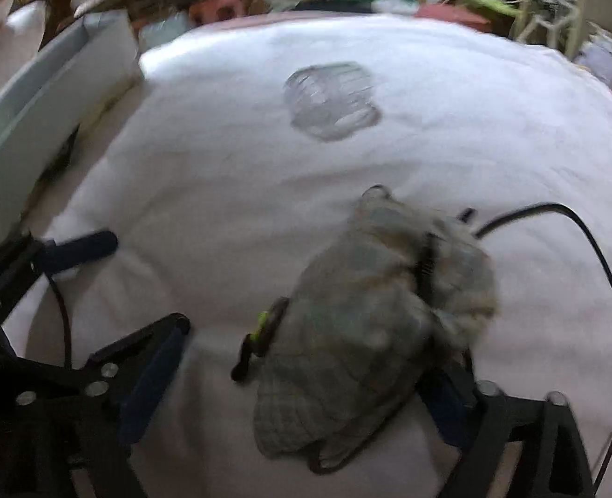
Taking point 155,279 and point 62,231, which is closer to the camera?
point 155,279

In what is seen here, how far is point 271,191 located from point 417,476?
0.154 meters

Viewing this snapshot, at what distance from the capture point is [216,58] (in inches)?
9.97

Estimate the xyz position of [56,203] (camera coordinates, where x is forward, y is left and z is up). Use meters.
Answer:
(0.177, 0.216, 0.040)

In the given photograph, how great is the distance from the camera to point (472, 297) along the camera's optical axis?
0.087m

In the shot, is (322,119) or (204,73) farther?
(204,73)

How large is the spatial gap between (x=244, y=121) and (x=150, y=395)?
0.177 metres

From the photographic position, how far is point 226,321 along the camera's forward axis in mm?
120

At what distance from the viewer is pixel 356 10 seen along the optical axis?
125.4cm

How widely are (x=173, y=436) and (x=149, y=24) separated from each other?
1751mm

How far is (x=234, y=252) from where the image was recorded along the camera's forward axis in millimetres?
136

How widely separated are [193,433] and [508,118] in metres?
0.297

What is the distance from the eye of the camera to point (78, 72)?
0.166 metres

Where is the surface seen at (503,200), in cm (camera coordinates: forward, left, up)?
(13.9, -11.8, 2.8)

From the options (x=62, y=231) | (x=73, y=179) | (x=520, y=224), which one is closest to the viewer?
(x=520, y=224)

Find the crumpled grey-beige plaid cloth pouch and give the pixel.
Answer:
[370,321]

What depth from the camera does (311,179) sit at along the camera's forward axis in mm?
154

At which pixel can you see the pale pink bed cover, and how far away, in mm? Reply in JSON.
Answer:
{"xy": [225, 186], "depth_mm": 157}

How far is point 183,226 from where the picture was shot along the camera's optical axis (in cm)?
14.7
